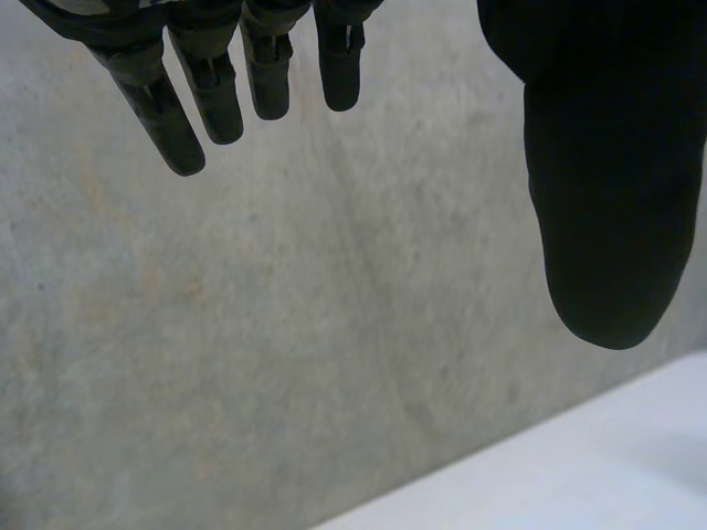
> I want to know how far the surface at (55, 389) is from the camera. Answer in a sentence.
The camera is separated from the surface at (55, 389) by 59.8 centimetres.
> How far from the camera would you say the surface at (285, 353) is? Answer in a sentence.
The surface at (285, 353) appears at a camera distance of 67.8 centimetres.
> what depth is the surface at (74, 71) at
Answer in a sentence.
The camera depth at the surface at (74, 71) is 63.1 centimetres.
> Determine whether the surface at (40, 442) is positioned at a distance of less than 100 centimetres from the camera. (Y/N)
Y
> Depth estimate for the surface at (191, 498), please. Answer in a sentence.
The camera is separated from the surface at (191, 498) by 62.9 centimetres.
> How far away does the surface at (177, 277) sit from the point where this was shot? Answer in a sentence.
The camera sees the surface at (177, 277) at a depth of 64.7 centimetres.
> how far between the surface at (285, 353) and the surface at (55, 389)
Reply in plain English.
Straight-line distance, the surface at (285, 353) to the surface at (55, 389): 32.0 centimetres.
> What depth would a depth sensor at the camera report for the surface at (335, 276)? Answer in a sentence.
The estimated depth of the surface at (335, 276) from the camera is 70.7 centimetres.
